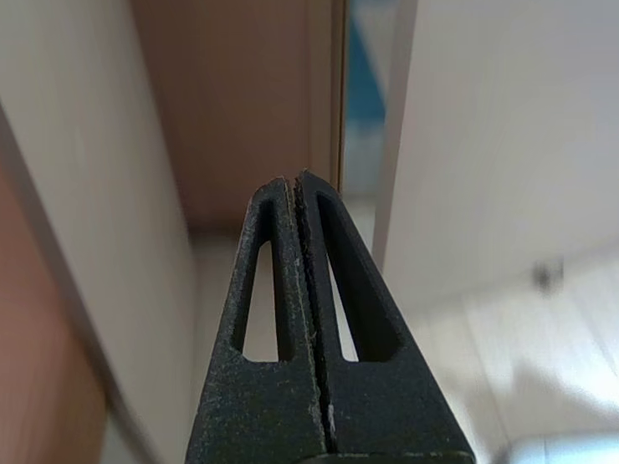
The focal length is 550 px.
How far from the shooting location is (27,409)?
418 millimetres

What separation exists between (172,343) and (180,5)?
0.496 m

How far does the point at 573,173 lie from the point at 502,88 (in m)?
0.234

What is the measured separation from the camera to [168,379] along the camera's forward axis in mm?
767

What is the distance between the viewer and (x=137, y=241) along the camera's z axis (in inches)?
25.94

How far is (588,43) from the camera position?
25.94 inches

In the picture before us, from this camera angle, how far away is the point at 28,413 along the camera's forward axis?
0.417m

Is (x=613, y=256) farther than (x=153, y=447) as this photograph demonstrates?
Yes

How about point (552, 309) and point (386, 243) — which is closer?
point (386, 243)

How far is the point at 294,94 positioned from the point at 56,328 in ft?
1.857

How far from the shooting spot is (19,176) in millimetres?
387

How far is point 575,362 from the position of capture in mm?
903

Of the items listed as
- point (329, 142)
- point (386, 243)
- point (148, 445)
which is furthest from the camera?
point (329, 142)

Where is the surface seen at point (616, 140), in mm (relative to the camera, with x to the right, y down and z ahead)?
(424, -129, 803)

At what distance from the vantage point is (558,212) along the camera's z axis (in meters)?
0.881

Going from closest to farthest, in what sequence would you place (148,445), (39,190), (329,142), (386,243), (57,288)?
(39,190)
(57,288)
(148,445)
(386,243)
(329,142)

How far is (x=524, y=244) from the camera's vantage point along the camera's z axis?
2.983 ft

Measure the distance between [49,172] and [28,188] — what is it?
0.032m

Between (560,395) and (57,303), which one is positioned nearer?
(57,303)

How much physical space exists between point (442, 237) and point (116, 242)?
0.473m

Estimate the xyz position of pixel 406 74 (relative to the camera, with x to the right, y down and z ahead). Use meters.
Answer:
(0.106, -0.175, 0.615)

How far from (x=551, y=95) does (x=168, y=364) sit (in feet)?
2.036

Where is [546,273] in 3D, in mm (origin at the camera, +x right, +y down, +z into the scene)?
(401, 71, 981)
